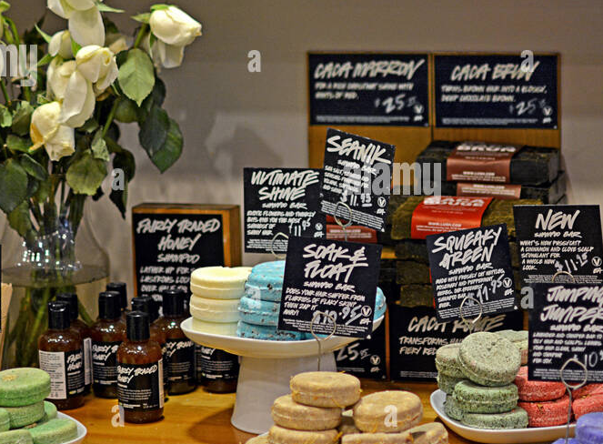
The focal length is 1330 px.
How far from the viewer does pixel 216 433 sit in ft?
7.91

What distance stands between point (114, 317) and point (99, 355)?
0.32ft

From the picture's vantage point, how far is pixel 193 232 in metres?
2.75

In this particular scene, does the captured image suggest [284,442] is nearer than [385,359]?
Yes

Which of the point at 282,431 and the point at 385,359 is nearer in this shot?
the point at 282,431

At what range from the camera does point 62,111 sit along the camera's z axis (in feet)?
8.23

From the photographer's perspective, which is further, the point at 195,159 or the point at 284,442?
the point at 195,159

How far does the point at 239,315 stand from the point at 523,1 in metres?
0.88

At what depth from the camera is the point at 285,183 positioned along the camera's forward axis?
8.24 feet

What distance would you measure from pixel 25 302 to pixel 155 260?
272mm

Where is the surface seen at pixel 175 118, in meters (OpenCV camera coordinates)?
(-0.28, -0.23, 2.98)

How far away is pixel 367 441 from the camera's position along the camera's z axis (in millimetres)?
2041

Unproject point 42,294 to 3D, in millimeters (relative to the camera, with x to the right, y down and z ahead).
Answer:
(-516, 144, 2703)

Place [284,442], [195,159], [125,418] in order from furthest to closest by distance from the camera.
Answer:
[195,159], [125,418], [284,442]

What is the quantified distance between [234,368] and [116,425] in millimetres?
288

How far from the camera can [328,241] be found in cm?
227

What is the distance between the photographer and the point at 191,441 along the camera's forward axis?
7.78 ft

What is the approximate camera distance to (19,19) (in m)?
3.04

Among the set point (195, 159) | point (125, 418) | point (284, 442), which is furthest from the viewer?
point (195, 159)

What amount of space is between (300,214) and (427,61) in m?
0.48

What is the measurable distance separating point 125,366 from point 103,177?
393 mm

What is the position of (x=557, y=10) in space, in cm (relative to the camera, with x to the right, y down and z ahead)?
(52, -43, 266)

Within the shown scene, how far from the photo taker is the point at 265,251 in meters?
2.50
